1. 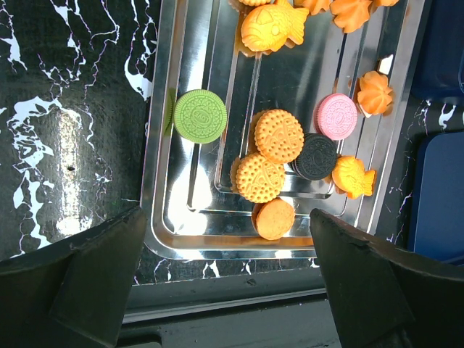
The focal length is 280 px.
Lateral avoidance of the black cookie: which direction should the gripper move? Left.
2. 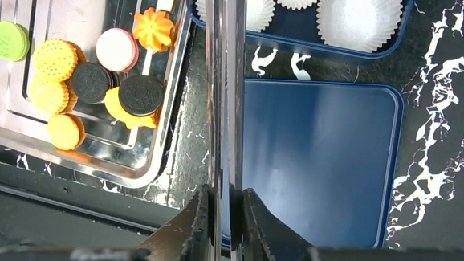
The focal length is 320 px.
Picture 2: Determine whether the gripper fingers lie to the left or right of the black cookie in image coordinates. Right.
